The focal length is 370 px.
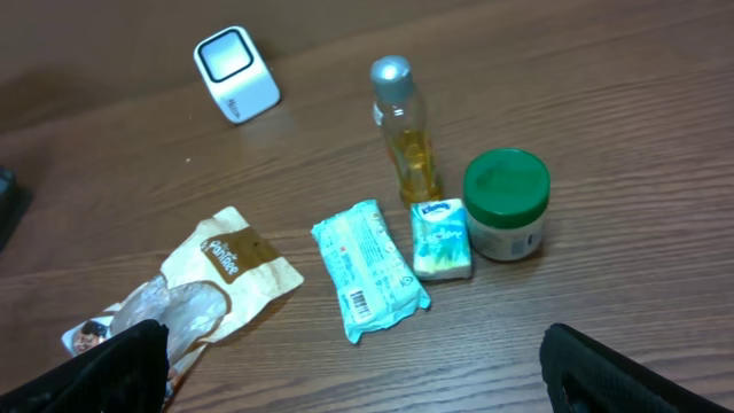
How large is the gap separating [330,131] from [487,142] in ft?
0.681

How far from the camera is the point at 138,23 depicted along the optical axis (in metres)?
0.623

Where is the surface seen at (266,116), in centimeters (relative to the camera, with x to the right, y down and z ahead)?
(-14.8, -13.6, 57.0)

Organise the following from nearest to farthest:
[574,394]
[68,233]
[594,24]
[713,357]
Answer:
1. [574,394]
2. [713,357]
3. [594,24]
4. [68,233]

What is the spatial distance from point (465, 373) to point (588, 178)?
222mm

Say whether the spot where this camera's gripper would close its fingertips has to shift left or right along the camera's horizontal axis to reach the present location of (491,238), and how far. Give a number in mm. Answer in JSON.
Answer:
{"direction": "right", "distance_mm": 105}

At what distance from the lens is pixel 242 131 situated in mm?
566

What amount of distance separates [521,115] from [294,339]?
0.349m

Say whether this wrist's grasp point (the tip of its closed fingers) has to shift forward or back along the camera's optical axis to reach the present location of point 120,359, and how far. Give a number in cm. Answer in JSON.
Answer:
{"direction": "back", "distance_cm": 1.8}

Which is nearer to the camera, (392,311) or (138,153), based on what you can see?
(392,311)

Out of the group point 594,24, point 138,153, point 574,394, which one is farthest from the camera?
point 138,153

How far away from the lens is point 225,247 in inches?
16.10

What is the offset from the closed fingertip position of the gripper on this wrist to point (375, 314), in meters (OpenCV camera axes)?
(0.011, 0.061, 0.231)

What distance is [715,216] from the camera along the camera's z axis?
0.310 m

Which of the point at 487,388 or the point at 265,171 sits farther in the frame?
the point at 265,171

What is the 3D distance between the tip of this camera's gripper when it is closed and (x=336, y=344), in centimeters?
26.2

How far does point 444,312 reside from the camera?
1.075 feet

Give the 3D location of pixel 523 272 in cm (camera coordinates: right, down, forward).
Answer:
(14.2, 6.0, 32.8)

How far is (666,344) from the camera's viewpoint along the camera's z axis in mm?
269

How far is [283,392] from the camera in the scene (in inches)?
12.89

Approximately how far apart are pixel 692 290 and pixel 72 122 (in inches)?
39.02

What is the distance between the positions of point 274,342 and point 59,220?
0.454 metres

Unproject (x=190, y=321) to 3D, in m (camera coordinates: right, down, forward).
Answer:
(-0.170, 0.116, 0.365)

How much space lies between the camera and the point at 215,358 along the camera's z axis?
36.5cm

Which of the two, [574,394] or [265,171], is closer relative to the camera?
[574,394]

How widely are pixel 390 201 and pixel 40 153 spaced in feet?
2.385

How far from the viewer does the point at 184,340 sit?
1.171 ft
